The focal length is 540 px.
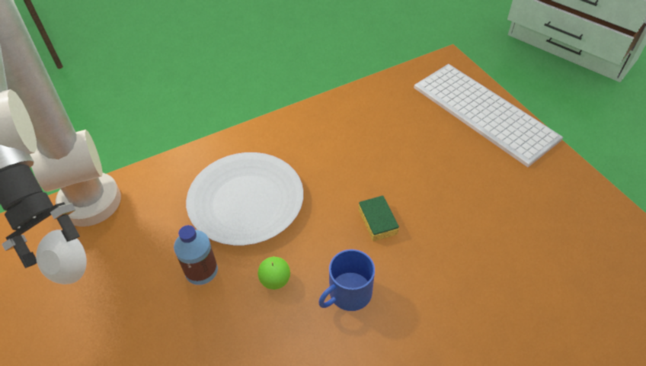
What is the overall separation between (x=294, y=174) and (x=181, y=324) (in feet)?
1.299

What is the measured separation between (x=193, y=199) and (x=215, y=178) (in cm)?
7.6

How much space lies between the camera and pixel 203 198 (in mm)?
1170

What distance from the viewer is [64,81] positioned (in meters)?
2.566

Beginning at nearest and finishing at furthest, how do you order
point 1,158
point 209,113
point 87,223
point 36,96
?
point 1,158
point 36,96
point 87,223
point 209,113

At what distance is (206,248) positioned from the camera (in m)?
0.990

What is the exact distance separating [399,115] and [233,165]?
42.9 centimetres

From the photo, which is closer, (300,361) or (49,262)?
(49,262)

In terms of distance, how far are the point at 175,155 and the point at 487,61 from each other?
183.9 cm

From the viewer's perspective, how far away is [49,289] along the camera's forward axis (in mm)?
1050

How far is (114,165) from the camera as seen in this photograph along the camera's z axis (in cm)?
222.5

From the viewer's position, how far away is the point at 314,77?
100.65 inches

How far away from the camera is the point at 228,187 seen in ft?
3.927

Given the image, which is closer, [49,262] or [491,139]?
[49,262]

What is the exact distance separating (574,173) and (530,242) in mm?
230

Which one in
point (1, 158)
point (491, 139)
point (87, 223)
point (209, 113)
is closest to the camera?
point (1, 158)

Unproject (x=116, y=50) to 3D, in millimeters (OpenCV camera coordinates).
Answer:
(-1038, -666, 2712)

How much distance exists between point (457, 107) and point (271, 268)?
0.636 metres

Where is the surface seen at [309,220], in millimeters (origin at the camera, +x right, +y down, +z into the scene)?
(-28, 80, 1142)

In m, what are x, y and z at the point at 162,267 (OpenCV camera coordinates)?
(-0.321, 0.168, 1.077)

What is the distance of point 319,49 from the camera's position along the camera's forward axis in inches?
105.83

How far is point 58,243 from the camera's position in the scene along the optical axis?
30.74 inches
